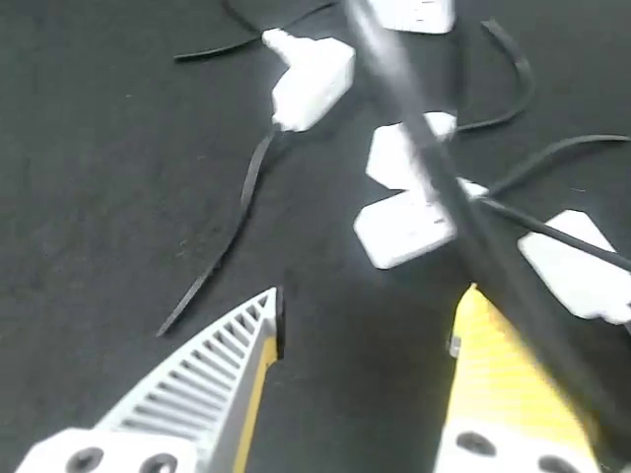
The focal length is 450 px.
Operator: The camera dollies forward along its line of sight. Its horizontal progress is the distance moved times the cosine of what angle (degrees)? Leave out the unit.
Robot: 66
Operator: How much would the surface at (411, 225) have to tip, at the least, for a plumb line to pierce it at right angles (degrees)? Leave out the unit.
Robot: 22
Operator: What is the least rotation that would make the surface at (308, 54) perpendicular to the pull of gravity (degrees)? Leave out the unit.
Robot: 32
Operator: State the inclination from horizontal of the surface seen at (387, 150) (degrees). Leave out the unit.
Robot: 48
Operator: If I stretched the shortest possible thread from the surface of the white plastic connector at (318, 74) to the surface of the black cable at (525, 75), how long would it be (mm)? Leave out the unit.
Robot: 70
